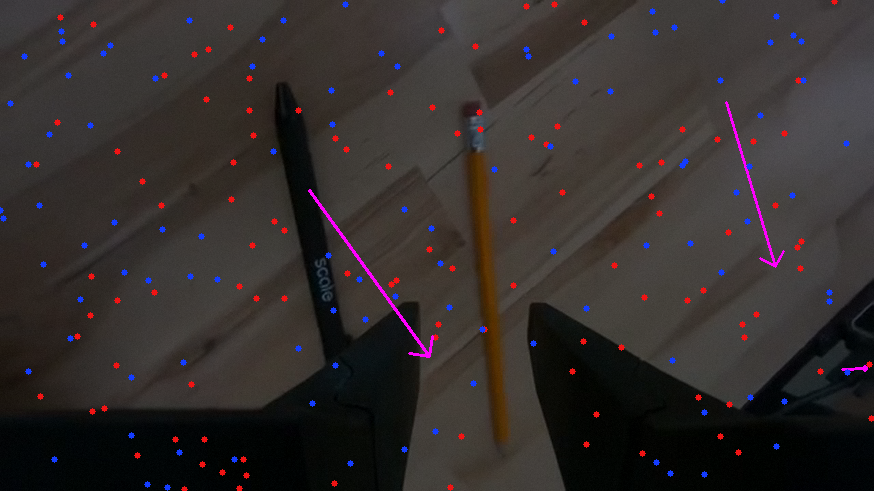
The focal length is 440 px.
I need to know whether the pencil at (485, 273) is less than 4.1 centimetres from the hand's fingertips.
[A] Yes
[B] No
B
